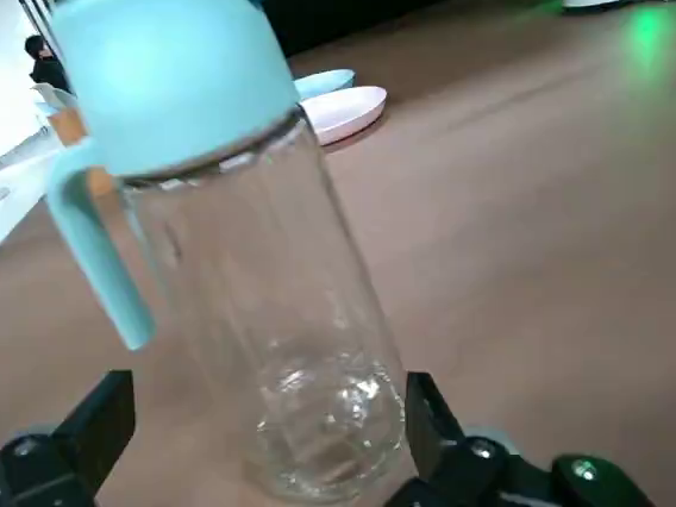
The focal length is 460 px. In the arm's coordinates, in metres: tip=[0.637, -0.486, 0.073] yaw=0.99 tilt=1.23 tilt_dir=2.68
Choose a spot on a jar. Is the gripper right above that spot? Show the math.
Jar: pixel (270, 329)
Going straight down, the gripper lands at: (272, 377)
Gap right in the image ~ 0.005 m
Gap up in the image ~ 0.003 m
Image right, in the arm's axes = (cos(yaw), sin(yaw)) = (cos(0.99), sin(0.99)) = (0.549, 0.836)
Image up, in the arm's axes = (-sin(yaw), cos(yaw)) = (-0.836, 0.549)
Move = gap right * image right + gap up * image up = 0.005 * (0.549, 0.836) + 0.003 * (-0.836, 0.549) = (0.000, 0.006) m
New position = tip + move = (0.637, -0.486) + (0.000, 0.006) = (0.637, -0.480) m
Length of the move = sqrt(0.000**2 + 0.006**2) = 0.006 m
Lined up (within 0.02 m)? 0.006 < 0.02, so yes
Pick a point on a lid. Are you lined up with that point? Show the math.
Lid: pixel (171, 55)
Going straight down, the gripper lands at: (272, 377)
Gap right in the image ~ 0.010 m, ignoring height (the point only appears left of the landing spot because of the viewpoint)
Gap up in the image ~ 0.012 m
Image right, in the arm's axes = (cos(yaw), sin(yaw)) = (cos(0.99), sin(0.99)) = (0.549, 0.836)
Image up, in the arm's axes = (-sin(yaw), cos(yaw)) = (-0.836, 0.549)
Move = gap right * image right + gap up * image up = 0.010 * (0.549, 0.836) + 0.012 * (-0.836, 0.549) = (-0.005, 0.015) m
New position = tip + move = (0.637, -0.486) + (-0.005, 0.015) = (0.632, -0.471) m
Length of the move = sqrt((-0.005)**2 + 0.015**2) = 0.016 m
Lined up (within 0.02 m)? 0.016 < 0.02, so yes
